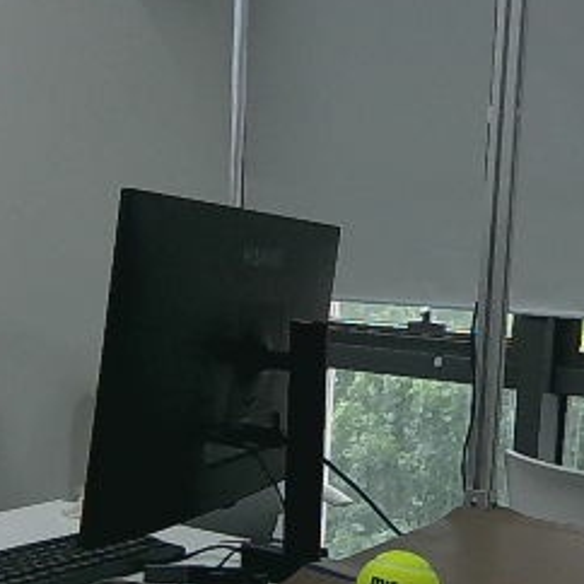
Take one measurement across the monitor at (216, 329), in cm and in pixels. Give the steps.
True span: about 31.2 cm
Edges: (201, 516), (226, 209)
Apparent span = sqrt((226 - 201)^2 + (516 - 209)^2) = 308 px
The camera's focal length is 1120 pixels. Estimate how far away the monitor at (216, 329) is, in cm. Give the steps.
Distance = focal length * true span / apparent span = 1120 * 31.2 / 308 = 113.5 cm
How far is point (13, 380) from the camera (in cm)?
236.3
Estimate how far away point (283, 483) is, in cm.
126.6
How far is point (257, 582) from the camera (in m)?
1.20
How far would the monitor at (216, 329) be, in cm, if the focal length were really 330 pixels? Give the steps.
Distance = focal length * true span / apparent span = 330 * 31.2 / 308 = 33.4 cm
